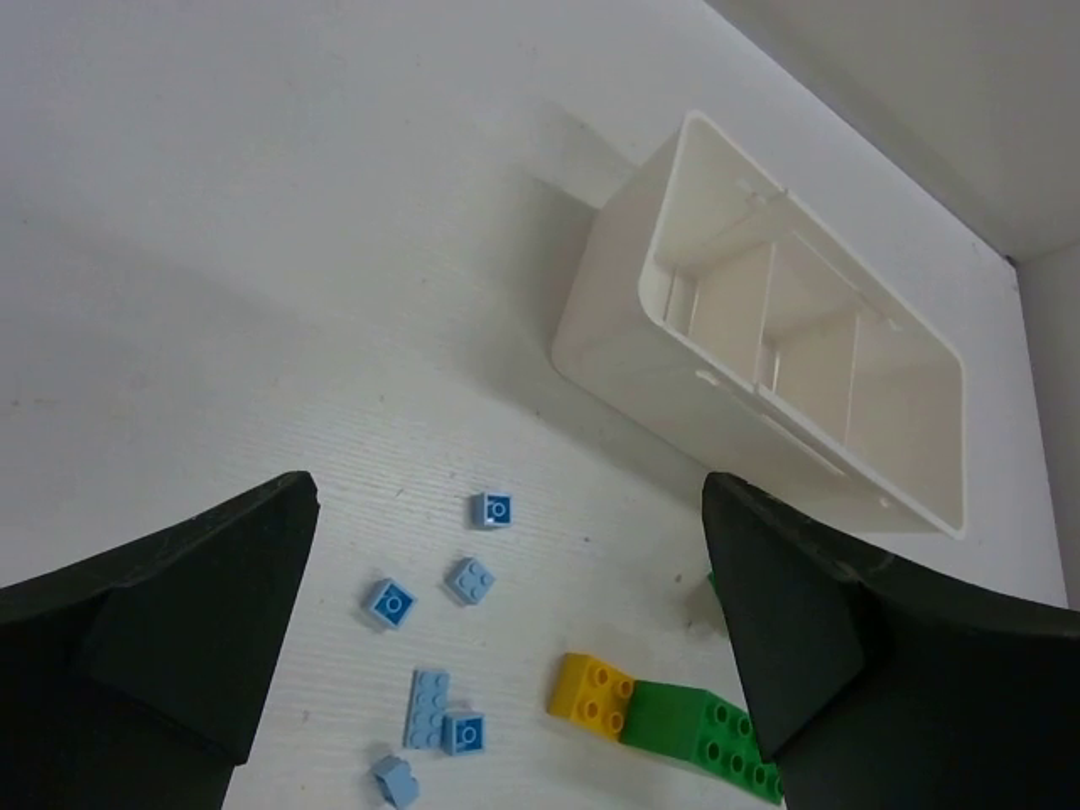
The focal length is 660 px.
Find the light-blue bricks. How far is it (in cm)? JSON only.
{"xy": [390, 601], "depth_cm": 28.6}
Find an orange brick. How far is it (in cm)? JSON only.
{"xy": [591, 689], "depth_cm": 31.8}
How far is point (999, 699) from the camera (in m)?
0.056
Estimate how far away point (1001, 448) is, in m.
0.683
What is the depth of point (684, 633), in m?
0.383
